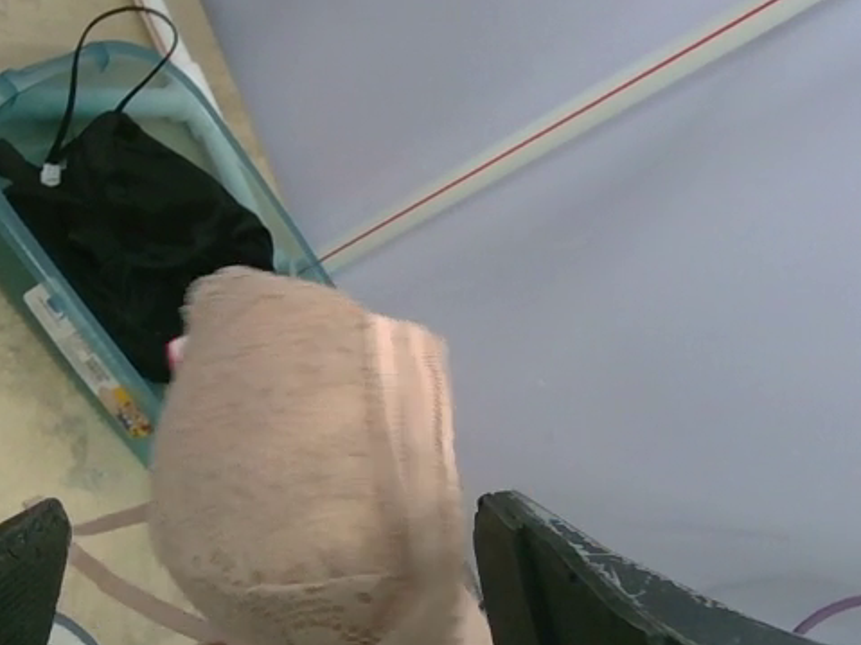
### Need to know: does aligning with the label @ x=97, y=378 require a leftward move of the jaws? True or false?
True.

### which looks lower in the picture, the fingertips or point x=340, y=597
In the picture, point x=340, y=597 appears lower than the fingertips.

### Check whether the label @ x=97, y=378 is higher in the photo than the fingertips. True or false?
True.

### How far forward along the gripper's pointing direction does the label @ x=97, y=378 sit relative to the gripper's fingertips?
27.4cm from the fingertips.

